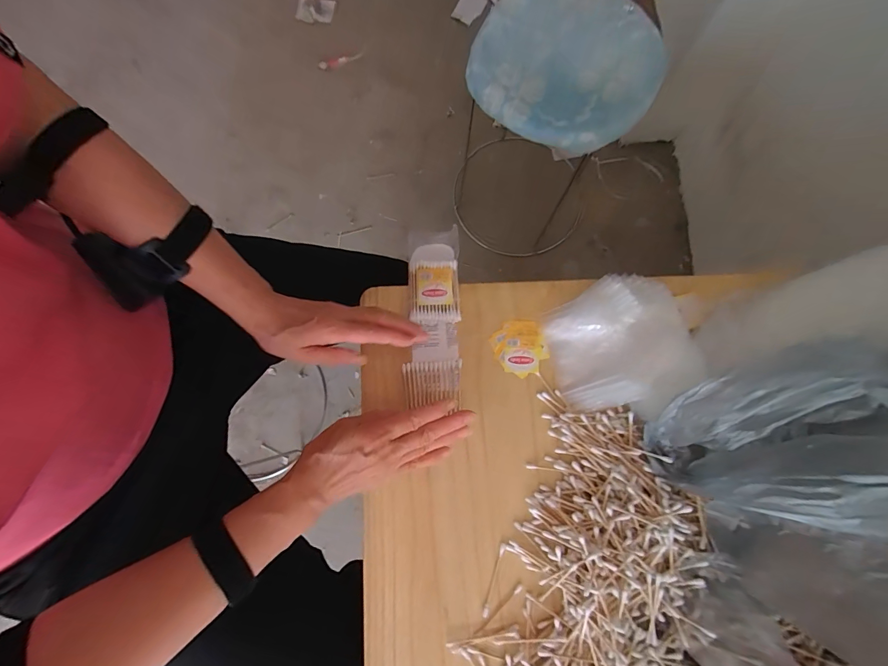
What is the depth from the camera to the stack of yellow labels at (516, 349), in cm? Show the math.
Opposite edges: (507, 321), (527, 376)
Physical span across the view ≈ 6.9 cm
Span in the image = √((527 − 507)² + (376 − 321)²) = 59 px
Focal length ≈ 380 px
Depth = focal length × physical span ÷ span in the image = 380 × 6.9 ÷ 59 = 44.4 cm
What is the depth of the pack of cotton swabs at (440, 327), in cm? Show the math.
Opposite edges: (430, 233), (429, 404)
Physical span across the view ≈ 19.7 cm
Span in the image = √((430 − 429)² + (404 − 233)²) = 171 px
Depth = focal length × physical span ÷ span in the image = 380 × 19.7 ÷ 171 = 43.8 cm
